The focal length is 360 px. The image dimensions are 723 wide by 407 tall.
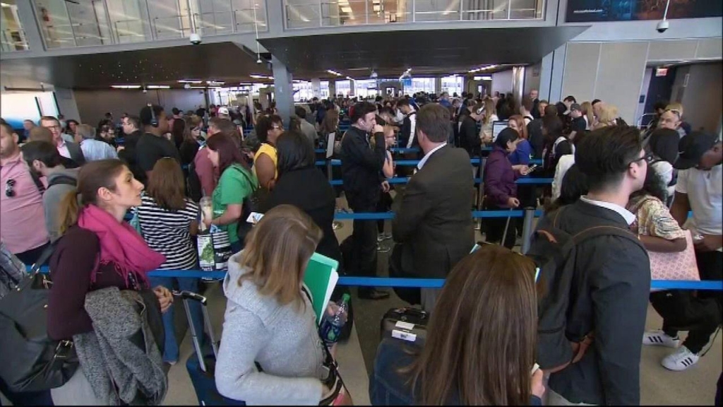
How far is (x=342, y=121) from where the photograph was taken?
43.1 feet

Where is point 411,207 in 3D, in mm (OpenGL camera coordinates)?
(305, -23, -2154)

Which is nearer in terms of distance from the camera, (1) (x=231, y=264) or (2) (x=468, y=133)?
(1) (x=231, y=264)

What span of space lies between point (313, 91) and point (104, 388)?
25.7m

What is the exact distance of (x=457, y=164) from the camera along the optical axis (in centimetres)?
217

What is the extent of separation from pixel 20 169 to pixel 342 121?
12172 mm

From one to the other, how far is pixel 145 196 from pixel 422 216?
184 centimetres

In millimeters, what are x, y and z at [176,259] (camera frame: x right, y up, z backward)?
(-1330, -403, -2561)

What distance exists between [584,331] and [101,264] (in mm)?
1854

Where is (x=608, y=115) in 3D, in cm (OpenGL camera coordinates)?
(313, 112, -453)

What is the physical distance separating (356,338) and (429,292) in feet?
3.11

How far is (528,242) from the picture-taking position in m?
2.52

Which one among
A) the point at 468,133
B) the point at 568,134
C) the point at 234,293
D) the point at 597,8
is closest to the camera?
the point at 234,293

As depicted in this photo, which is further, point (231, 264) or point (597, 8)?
point (597, 8)

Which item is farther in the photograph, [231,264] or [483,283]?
[231,264]

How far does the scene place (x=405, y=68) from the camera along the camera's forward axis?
17.7 m

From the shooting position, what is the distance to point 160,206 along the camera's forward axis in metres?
2.40

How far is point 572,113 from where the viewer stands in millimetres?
5832

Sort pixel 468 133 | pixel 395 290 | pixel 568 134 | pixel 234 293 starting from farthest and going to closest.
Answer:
1. pixel 468 133
2. pixel 568 134
3. pixel 395 290
4. pixel 234 293

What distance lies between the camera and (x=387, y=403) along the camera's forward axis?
3.19ft

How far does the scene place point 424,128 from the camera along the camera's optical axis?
2268 millimetres

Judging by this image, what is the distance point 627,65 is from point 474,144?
23.8 ft

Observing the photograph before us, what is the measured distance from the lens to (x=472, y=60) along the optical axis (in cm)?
1349
